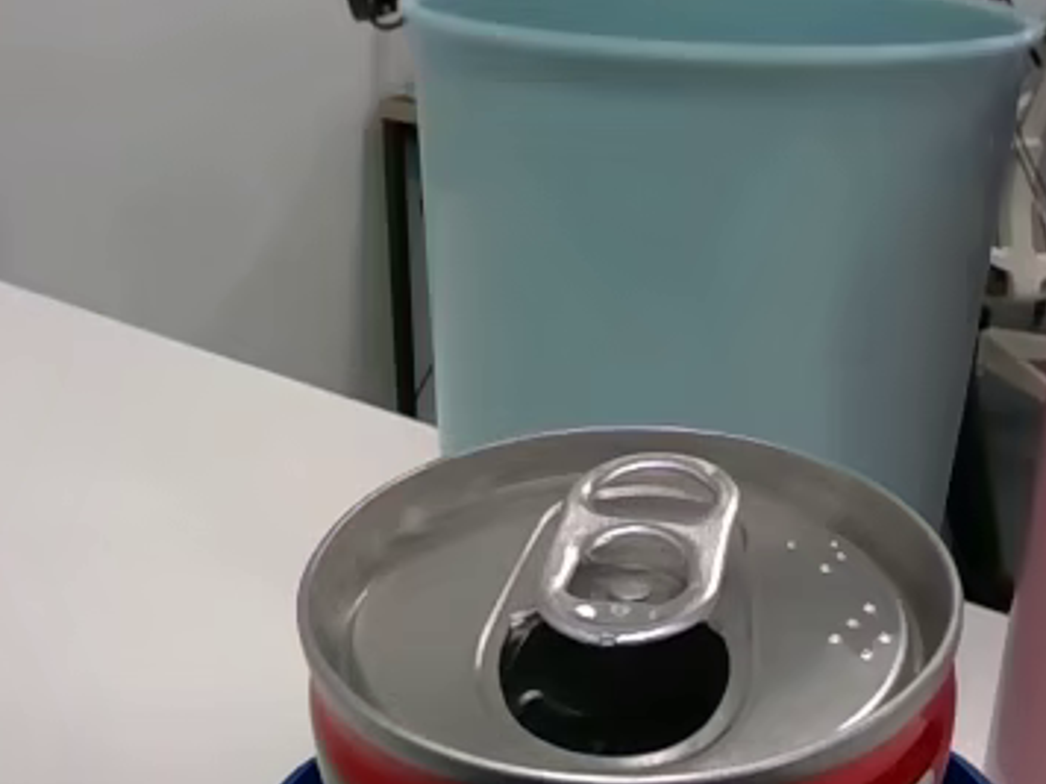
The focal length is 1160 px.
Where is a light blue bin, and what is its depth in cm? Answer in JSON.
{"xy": [791, 209], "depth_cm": 24.1}
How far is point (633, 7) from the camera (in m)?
0.368
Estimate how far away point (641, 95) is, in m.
0.232
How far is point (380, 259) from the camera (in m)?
1.936
